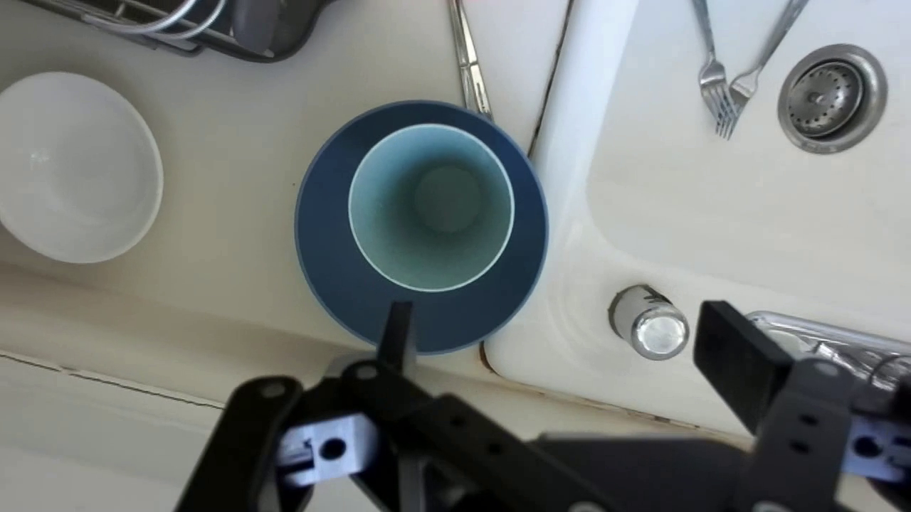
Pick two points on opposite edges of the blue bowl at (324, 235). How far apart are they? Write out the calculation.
True span ≈ 17.3 cm
Edge pixels: (297, 199), (546, 253)
Apparent span = √((546 - 297)² + (253 - 199)²) = 255 px
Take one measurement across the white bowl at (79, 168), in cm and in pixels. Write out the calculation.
True span ≈ 13.7 cm
Edge pixels: (81, 75), (81, 263)
Apparent span = 263 - 75 = 188 px
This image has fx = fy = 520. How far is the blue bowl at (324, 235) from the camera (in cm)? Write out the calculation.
Depth = focal length × true span / apparent span = 520 × 17.3 / 255 = 35.3 cm
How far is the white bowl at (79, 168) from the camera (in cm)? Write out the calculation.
Depth = focal length × true span / apparent span = 520 × 13.7 / 188 = 37.9 cm
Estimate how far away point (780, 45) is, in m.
0.547
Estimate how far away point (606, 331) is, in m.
0.408
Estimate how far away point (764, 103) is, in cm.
55.8
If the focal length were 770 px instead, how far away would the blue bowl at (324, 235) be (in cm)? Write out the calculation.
Depth = focal length × true span / apparent span = 770 × 17.3 / 255 = 52.2 cm
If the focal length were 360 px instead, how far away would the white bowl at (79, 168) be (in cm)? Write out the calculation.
Depth = focal length × true span / apparent span = 360 × 13.7 / 188 = 26.2 cm
